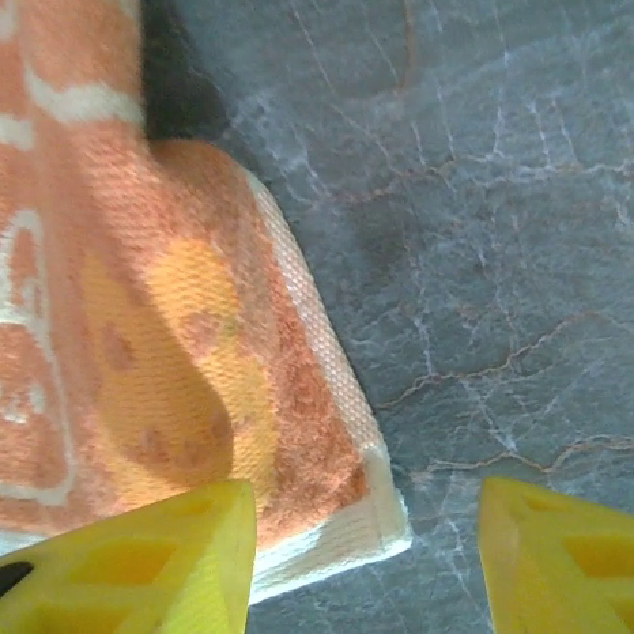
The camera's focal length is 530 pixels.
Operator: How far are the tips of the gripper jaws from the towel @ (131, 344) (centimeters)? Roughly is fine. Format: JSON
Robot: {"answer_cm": 5}
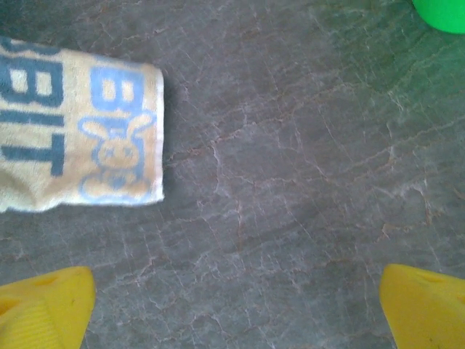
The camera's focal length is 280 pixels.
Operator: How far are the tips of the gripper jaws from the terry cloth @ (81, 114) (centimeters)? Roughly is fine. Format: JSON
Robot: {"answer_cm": 20}
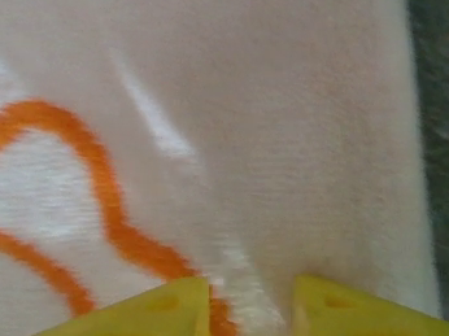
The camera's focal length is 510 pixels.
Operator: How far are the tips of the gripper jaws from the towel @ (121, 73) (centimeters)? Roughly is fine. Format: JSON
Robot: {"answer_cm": 5}
